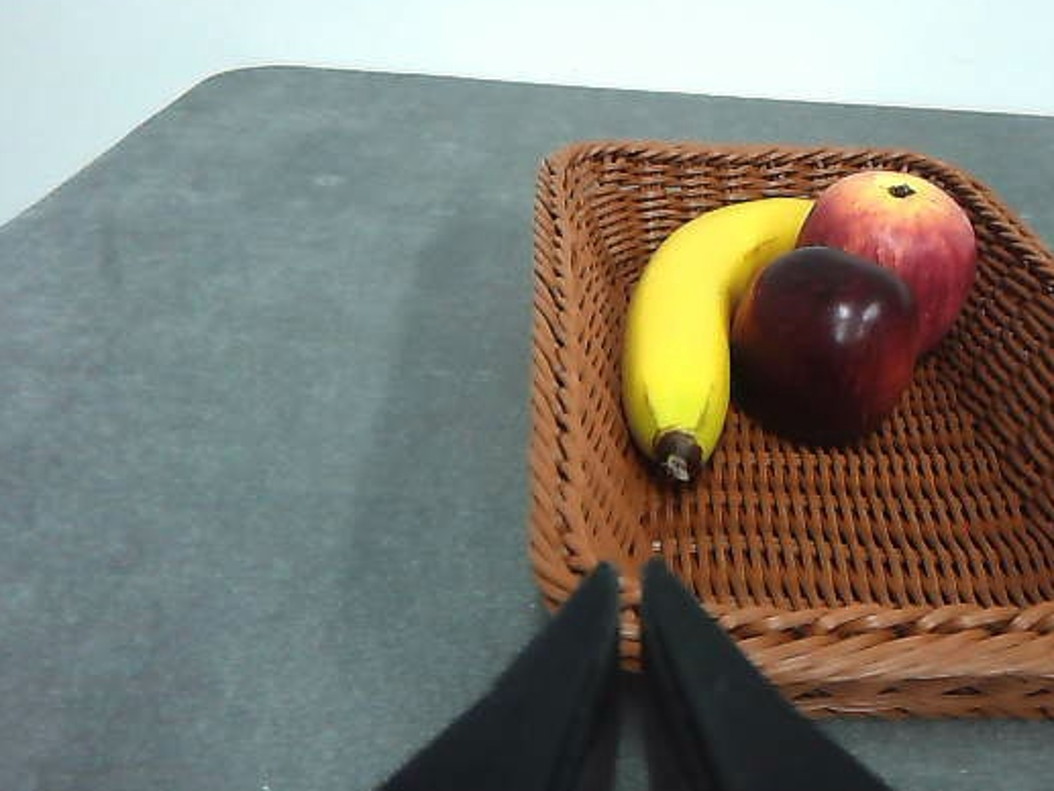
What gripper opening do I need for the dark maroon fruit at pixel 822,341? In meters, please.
About 0.060 meters, judging by the image.

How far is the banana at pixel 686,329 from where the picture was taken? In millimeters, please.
Depth: 311 millimeters.

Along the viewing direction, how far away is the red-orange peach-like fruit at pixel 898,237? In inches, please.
It's about 13.2 inches away.

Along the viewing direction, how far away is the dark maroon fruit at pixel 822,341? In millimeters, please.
That's 300 millimeters.

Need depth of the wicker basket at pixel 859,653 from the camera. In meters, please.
Approximately 0.189 meters.

